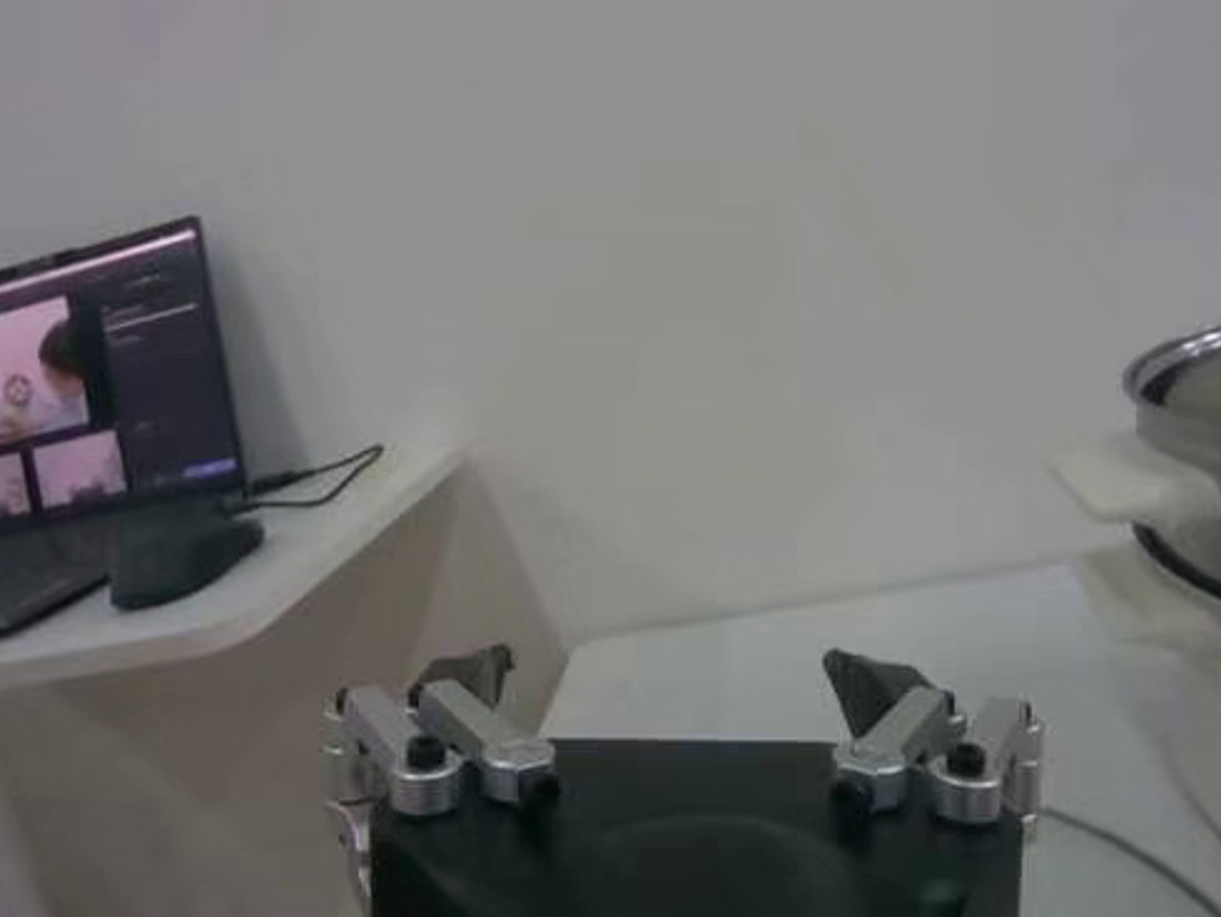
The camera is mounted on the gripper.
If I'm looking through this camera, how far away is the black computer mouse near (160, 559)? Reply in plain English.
The distance between the lens and the black computer mouse near (160, 559) is 50 cm.
